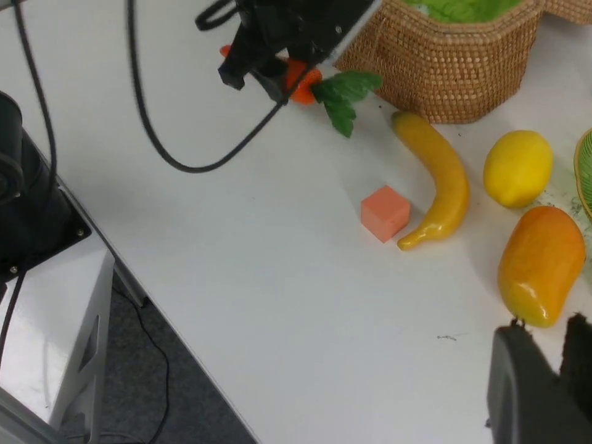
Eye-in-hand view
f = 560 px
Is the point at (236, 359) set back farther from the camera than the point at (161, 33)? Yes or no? no
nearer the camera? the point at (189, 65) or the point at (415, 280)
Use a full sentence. Out of the point at (189, 65) and the point at (415, 280), closest to the camera is the point at (415, 280).
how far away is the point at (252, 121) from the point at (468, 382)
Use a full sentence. Taking depth into account, the point at (468, 382) and the point at (252, 121) are 15.4 inches apart.
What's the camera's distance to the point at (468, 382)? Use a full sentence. The distance between the lens and the point at (468, 382) is 18.2 inches.
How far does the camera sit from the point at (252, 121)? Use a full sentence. The point at (252, 121) has a depth from the camera of 26.9 inches.
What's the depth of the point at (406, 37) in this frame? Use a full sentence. The point at (406, 37) is at a depth of 23.0 inches.
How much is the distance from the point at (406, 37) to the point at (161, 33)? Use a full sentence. The real-world distance between the point at (406, 37) and the point at (161, 33) is approximately 15.2 inches.
